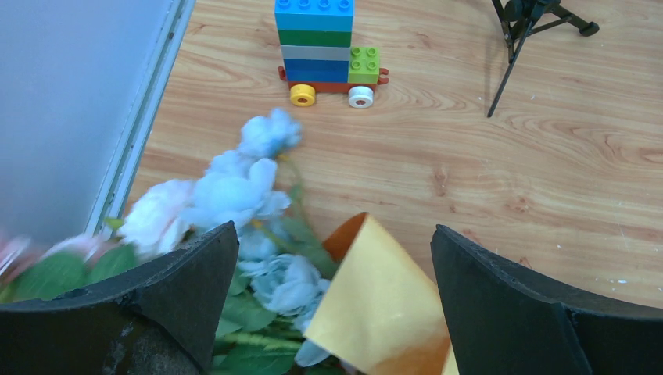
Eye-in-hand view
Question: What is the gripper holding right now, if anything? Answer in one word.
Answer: Nothing

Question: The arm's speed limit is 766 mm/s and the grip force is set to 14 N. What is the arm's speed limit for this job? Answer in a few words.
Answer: 766 mm/s

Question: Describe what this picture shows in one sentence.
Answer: Two dark gripper fingers reach over a wooden surface with blue and pink flowers, a yellowish sheet of paper, a toy brick vehicle and part of a black stand.

Question: distance from camera to the paper at [384, 305], in centimetres? Just the number.
Answer: 21.5

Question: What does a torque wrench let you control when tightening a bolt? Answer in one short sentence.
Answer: It lets you control how much torque is applied to the bolt.

